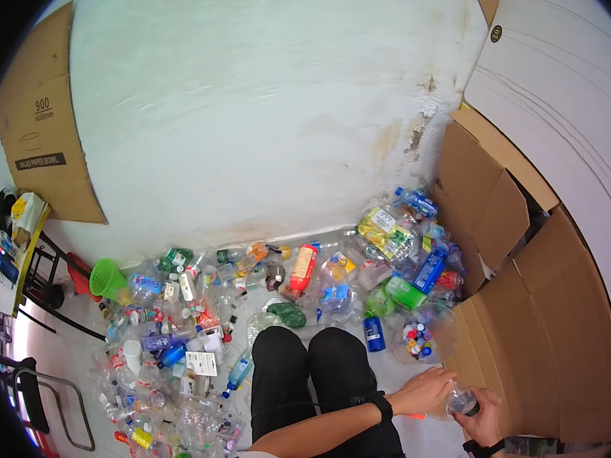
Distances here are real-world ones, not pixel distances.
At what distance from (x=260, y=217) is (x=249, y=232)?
113mm

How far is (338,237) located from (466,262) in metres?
0.60

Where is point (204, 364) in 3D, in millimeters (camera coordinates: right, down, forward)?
(-422, 543, 773)

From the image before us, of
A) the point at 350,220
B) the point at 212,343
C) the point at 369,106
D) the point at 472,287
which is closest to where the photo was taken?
the point at 369,106

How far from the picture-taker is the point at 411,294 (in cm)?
77.1

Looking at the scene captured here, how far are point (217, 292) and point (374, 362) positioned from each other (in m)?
0.75

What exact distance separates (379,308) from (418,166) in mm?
591

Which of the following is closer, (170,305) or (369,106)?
(369,106)

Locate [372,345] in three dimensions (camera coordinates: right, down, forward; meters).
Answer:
(0.254, 0.456, 0.804)

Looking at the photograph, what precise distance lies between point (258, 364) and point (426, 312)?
69.7 cm

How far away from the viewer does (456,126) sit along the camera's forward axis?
0.54 metres

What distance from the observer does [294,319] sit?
0.89 meters

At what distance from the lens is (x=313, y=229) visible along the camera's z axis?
3.437ft

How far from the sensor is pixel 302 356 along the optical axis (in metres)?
0.47

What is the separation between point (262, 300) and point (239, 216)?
15.22 inches

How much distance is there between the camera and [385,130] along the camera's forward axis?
2.322 ft

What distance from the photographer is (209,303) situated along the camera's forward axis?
936 millimetres

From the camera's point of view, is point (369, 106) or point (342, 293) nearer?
point (369, 106)

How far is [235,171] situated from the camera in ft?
2.47

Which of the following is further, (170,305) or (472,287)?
(170,305)

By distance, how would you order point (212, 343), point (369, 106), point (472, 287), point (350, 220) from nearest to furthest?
point (369, 106) → point (472, 287) → point (212, 343) → point (350, 220)

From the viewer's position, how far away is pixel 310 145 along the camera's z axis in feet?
2.38

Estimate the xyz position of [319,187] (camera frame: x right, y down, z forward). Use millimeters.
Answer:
(54, -159, 886)
